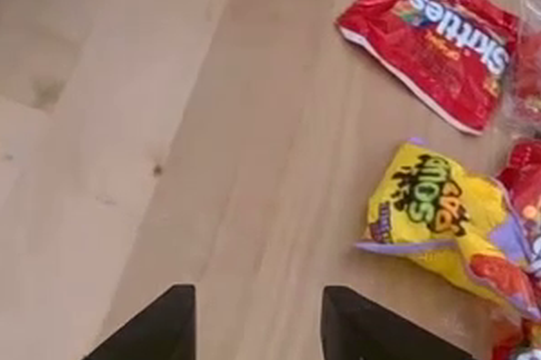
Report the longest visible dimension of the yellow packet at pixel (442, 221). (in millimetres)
61 millimetres.

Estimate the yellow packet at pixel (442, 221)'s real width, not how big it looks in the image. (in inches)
1.6 inches.

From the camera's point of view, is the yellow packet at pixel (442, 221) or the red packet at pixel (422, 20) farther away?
The red packet.

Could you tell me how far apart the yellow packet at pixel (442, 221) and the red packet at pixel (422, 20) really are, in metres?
0.105 metres.

